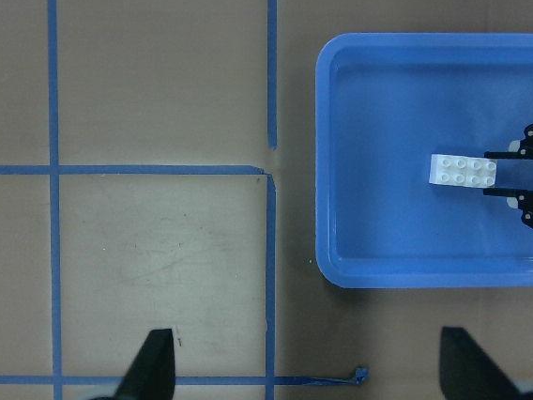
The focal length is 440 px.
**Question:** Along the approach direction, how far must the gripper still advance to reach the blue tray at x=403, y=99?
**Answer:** 33.5cm

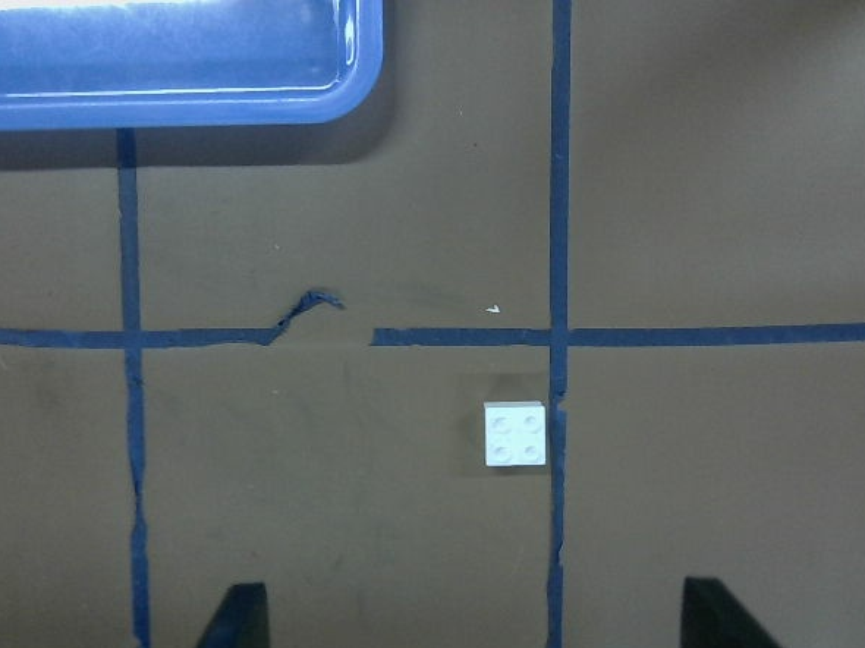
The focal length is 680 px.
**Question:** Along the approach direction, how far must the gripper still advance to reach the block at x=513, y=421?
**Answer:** 20.3cm

